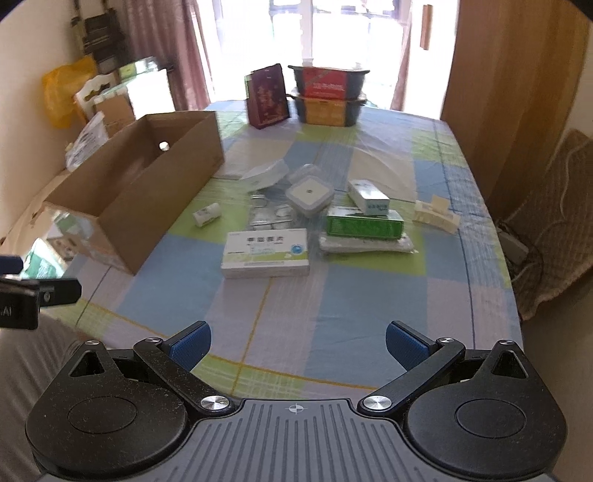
(1) From the camera, how far is point <421, 289> (cm)? Digits only.
Solution: 36.6
(2) From the camera, how far is point <249, 310> (cm)? Digits only.
Solution: 35.9
(3) From the camera, how far is point <311, 35> (cm)? Digits only.
Solution: 134.3
(4) From the camera, how far is point <468, 71> (cm)? Digits only.
Solution: 56.8
